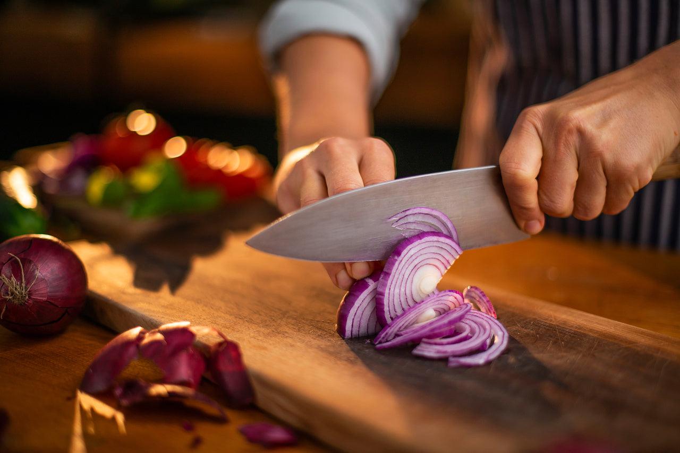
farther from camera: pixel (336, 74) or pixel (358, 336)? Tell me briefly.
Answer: Pixel (336, 74) is farther.
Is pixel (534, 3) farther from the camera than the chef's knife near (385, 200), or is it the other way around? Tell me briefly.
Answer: My answer is pixel (534, 3).
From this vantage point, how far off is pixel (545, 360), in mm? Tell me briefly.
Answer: Close to 425 millimetres.
